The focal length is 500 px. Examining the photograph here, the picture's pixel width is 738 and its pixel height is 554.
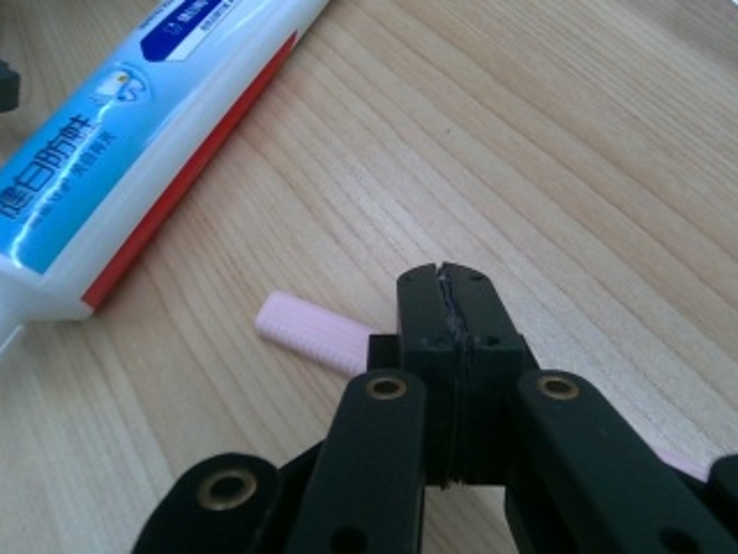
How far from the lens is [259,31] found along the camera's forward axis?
158 millimetres

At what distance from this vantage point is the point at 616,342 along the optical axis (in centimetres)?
11.8

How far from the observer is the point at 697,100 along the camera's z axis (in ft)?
0.47

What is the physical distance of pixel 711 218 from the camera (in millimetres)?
127

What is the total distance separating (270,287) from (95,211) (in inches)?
1.85

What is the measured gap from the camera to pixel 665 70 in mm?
149

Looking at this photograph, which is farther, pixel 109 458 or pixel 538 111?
pixel 538 111

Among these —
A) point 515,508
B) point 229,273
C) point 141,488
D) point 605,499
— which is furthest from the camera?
point 229,273

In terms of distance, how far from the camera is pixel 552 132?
147mm

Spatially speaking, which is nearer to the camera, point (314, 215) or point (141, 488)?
point (141, 488)

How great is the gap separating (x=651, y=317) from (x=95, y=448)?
0.469 feet

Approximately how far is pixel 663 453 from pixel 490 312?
0.06 metres

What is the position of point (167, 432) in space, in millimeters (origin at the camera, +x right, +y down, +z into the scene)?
(-51, 39, 129)

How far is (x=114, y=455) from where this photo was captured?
12.9 centimetres

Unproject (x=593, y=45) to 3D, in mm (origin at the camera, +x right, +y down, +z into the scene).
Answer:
(73, -75, 158)

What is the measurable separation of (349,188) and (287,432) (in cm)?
7.2

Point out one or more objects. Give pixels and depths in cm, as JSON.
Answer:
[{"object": "wooden table", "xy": [621, 208], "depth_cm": 13.2}, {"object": "slim pink stick", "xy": [305, 331], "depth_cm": 12.7}, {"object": "blue-and-white toothpaste tube", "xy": [104, 162], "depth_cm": 13.0}]

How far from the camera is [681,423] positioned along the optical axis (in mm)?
108
